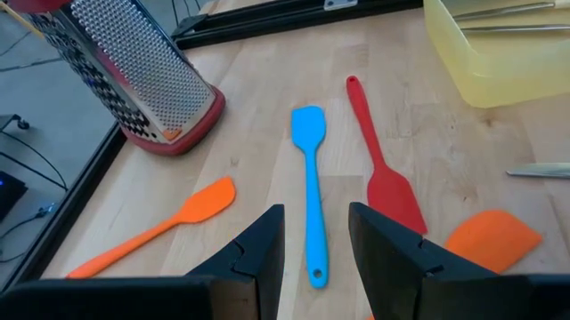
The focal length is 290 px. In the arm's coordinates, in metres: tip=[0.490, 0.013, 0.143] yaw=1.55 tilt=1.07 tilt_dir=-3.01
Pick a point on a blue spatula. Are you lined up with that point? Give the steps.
Blue spatula: pixel (310, 178)
Spot straight below the gripper: (352, 307)
Gap right in the image ~ -0.024 m
Gap up in the image ~ 0.119 m
Image right, in the arm's axes = (cos(yaw), sin(yaw)) = (cos(1.55), sin(1.55)) = (0.021, 1.000)
Image up, in the arm's axes = (-sin(yaw), cos(yaw)) = (-1.000, 0.021)
Move = gap right * image right + gap up * image up = -0.024 * (0.021, 1.000) + 0.119 * (-1.000, 0.021) = (-0.120, -0.022) m
Goal = tip + move = (0.490, 0.013) + (-0.120, -0.022) = (0.370, -0.009) m
Distance to move = sqrt((-0.120)**2 + (-0.022)**2) = 0.122 m
Lined up (within 0.02 m)? 0.122 >= 0.02, so no
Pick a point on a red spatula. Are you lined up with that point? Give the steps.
Red spatula: pixel (378, 169)
Spot straight below the gripper: (352, 307)
Gap right in the image ~ 0.043 m
Gap up in the image ~ 0.116 m
Image right, in the arm's axes = (cos(yaw), sin(yaw)) = (cos(1.55), sin(1.55)) = (0.021, 1.000)
Image up, in the arm's axes = (-sin(yaw), cos(yaw)) = (-1.000, 0.021)
Move = gap right * image right + gap up * image up = 0.043 * (0.021, 1.000) + 0.116 * (-1.000, 0.021) = (-0.115, 0.045) m
Goal = tip + move = (0.490, 0.013) + (-0.115, 0.045) = (0.375, 0.058) m
Distance to move = sqrt((-0.115)**2 + 0.045**2) = 0.123 m
Lined up (within 0.02 m)? 0.123 >= 0.02, so no
